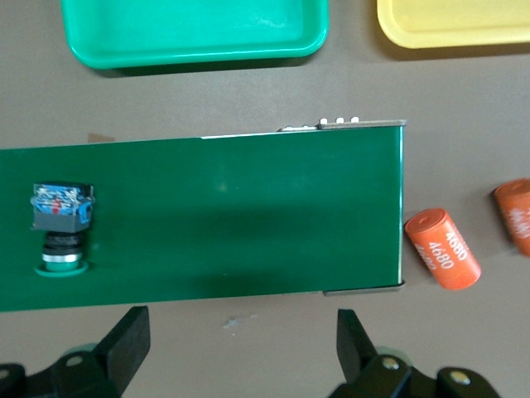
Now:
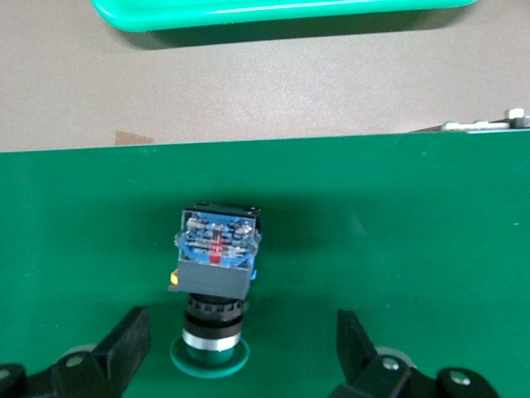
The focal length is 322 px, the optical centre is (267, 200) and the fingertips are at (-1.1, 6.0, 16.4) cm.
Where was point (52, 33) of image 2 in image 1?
[41, 66]
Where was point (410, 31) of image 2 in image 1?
[281, 68]
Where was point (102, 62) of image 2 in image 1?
[77, 86]
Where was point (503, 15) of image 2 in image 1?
[333, 59]
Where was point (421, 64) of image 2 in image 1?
[288, 88]
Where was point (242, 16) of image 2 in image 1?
[171, 60]
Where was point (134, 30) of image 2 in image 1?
[99, 67]
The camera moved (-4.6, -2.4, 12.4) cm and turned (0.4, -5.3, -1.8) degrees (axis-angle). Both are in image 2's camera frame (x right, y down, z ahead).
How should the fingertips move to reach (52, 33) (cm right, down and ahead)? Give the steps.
In image 1: (41, 66)
Lens distortion: small
Without the rotation = (41, 66) rotated by (-0.4, 5.3, 1.8) degrees = (87, 70)
Shift in y = 70 - 33 = 37 px
Pixels from centre = 70 - 200 = -130 px
Depth = (focal length * move down - pixels from centre * move ahead) / shift = (322 * (-2.4) - (-130) * 12.4) / 37 = (-772.8 - (-1612)) / 37 = 839.2 / 37 = 22.7 cm
Right of the camera ≈ -15.4 cm
Down from the camera ≈ -12.0 cm
From the fingertips = (right, down, depth) - fingertips = (-15.4, -12.0, 22.7) - (-1.1, 6.0, 16.4) = (-14.3, -18.0, 6.3) cm
Between the fingers? no
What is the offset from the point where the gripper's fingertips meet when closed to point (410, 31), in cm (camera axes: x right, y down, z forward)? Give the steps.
In image 1: (281, 68)
Lens distortion: small
Without the rotation = (281, 68) rotated by (-0.4, 5.3, 1.8) degrees = (315, 70)
Shift in x = 315 - 410 = -95 px
Pixels from centre = 315 - 267 = 48 px
Depth = (focal length * move right - pixels from centre * move ahead) / shift = (322 * (-4.6) - 48 * 12.4) / (-95) = (-1481.2 - 595.2) / (-95) = -2076.4 / (-95) = 21.9 cm
Right of the camera ≈ 9.9 cm
Down from the camera ≈ -11.6 cm
From the fingertips = (right, down, depth) - fingertips = (9.9, -11.6, 21.9) - (-1.1, 6.0, 16.4) = (11.0, -17.6, 5.5) cm
Between the fingers? no
